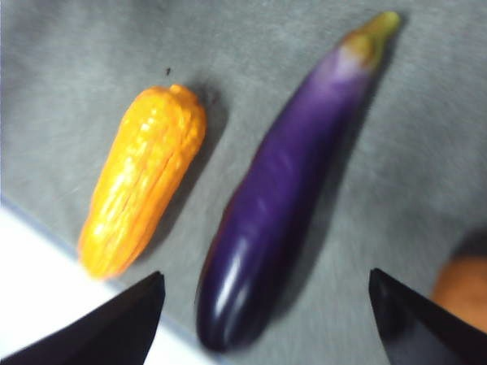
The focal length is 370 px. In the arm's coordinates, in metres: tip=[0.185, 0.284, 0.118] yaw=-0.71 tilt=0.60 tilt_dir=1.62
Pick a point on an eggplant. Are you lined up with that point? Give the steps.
Eggplant: at (276, 186)
Spot straight below the gripper: (337, 254)
Offset right in the image ≈ -0.021 m
Offset up in the image ≈ 0.036 m
Image right, in the arm's axes = (cos(yaw), sin(yaw)) = (cos(-0.71), sin(-0.71)) = (0.758, -0.652)
Image up, in the arm's axes = (-sin(yaw), cos(yaw)) = (0.652, 0.758)
Move = offset right × image right + offset up × image up = -0.021 × (0.758, -0.652) + 0.036 × (0.652, 0.758) = (0.008, 0.041) m
Goal = tip + move = (0.185, 0.284) + (0.008, 0.041) = (0.193, 0.325) m
Distance to move = √(0.008² + 0.041²) = 0.042 m
Lined up (within 0.02 m)? 0.042 ≥ 0.02, so no
